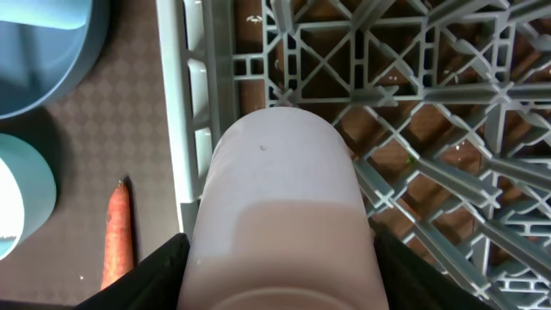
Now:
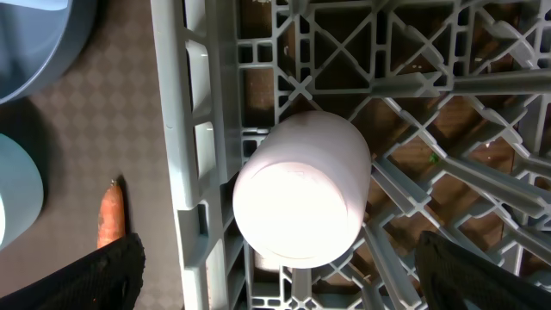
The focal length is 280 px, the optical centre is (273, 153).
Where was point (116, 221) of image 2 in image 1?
[123, 218]
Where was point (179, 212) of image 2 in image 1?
[182, 204]
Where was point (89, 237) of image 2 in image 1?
[97, 232]
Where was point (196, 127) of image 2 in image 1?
[196, 132]
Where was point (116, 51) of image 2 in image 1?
[124, 64]
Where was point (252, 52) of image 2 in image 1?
[246, 65]
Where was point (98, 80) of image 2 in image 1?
[108, 90]
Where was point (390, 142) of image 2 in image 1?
[370, 145]
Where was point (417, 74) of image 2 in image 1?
[379, 87]
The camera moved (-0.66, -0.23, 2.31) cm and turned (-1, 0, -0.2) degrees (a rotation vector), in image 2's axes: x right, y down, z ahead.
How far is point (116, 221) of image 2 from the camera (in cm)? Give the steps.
In image 1: (123, 218)
Lens distortion: small
Without the rotation = (123, 218) rotated by (1, 0, 0.2) degrees = (123, 212)
Shift in y = 212 - 221 = -9 px, too small to triangulate
Estimated depth ~ 22.6 cm
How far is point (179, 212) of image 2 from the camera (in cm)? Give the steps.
In image 1: (182, 204)
Lens distortion: small
Without the rotation = (182, 204) rotated by (1, 0, 0.2) degrees = (182, 199)
Shift in y = 199 - 212 = -13 px
Pixels from centre = 199 - 153 = 46 px
Depth = (focal length * move down - pixels from centre * move ahead) / shift = (280 * (-0.23) - 46 * 2.31) / (-13) = (-64.4 - 106.26) / (-13) = -170.66 / (-13) = 13.1 cm
